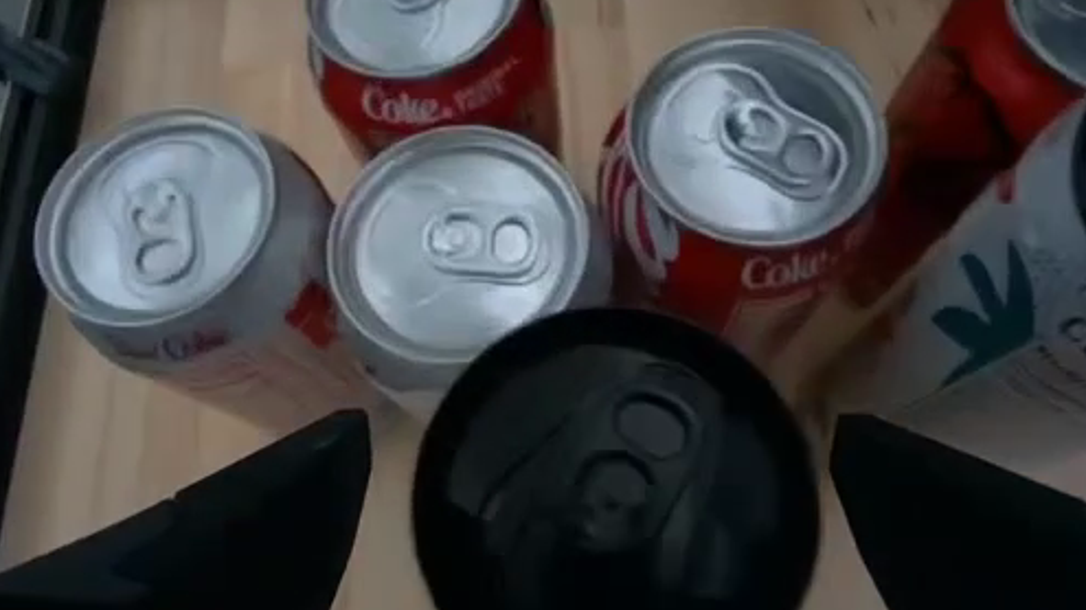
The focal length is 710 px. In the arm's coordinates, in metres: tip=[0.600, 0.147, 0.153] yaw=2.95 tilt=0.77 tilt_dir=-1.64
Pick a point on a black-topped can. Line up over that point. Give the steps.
Black-topped can: pixel (619, 505)
Where the gripper would land: (610, 447)
Error right in the image ≈ 0.001 m
Error up in the image ≈ -0.011 m
Image right, in the arm's axes = (cos(yaw), sin(yaw)) = (cos(2.95), sin(2.95)) = (-0.982, 0.190)
Image up, in the arm's axes = (-sin(yaw), cos(yaw)) = (-0.190, -0.982)
Move = error right × image right + error up × image up = 0.001 × (-0.982, 0.190) + (-0.011) × (-0.190, -0.982) = (0.001, 0.011) m
Target = tip + move = (0.600, 0.147) + (0.001, 0.011) = (0.601, 0.158) m
Distance to move = √(0.001² + 0.011²) = 0.011 m
Lined up to begin with (within 0.02 m)? 0.011 < 0.02, so yes
